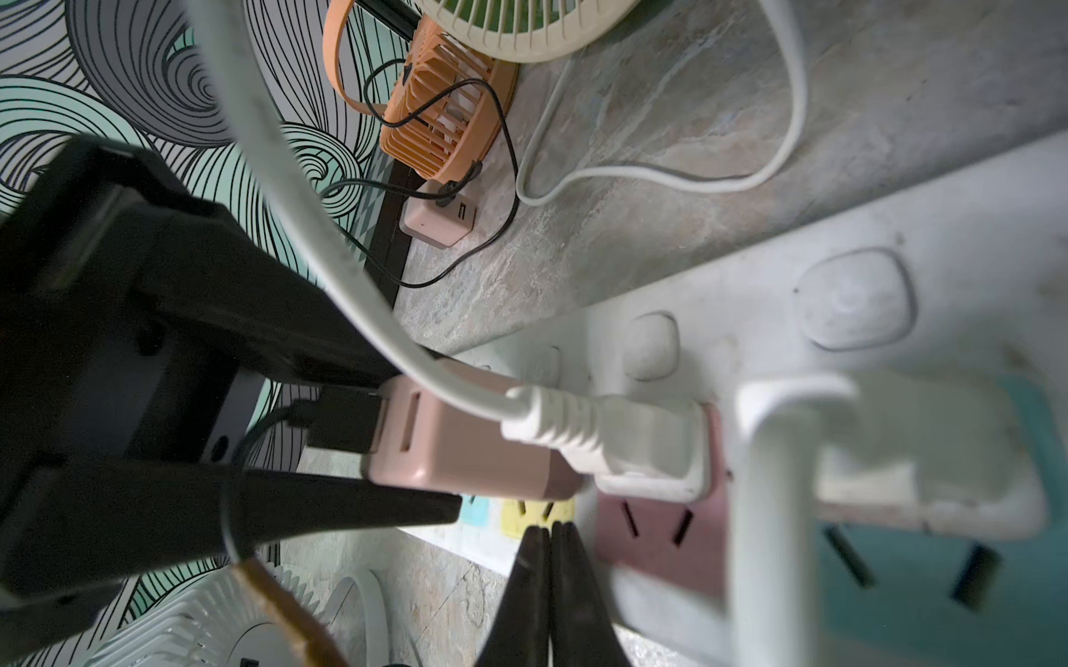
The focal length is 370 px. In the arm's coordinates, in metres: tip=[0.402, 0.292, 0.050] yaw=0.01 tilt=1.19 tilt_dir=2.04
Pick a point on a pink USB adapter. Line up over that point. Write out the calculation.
Pink USB adapter: pixel (462, 444)
Spot straight below the gripper: (581, 543)
Error right in the picture ≈ 0.004 m
Error up in the picture ≈ 0.017 m
Picture right, in the arm's axes = (cos(yaw), sin(yaw)) = (cos(0.01), sin(0.01)) = (1.000, 0.010)
Picture up, in the arm's axes = (-sin(yaw), cos(yaw)) = (-0.010, 1.000)
Move = error right × picture right + error up × picture up = 0.004 × (1.000, 0.010) + 0.017 × (-0.010, 1.000) = (0.004, 0.017) m
Goal = tip + move = (0.402, 0.292) + (0.004, 0.017) = (0.406, 0.309) m
Length of the move = √(0.004² + 0.017²) = 0.017 m
Lined up to begin with (within 0.02 m)? 0.017 < 0.02, so yes
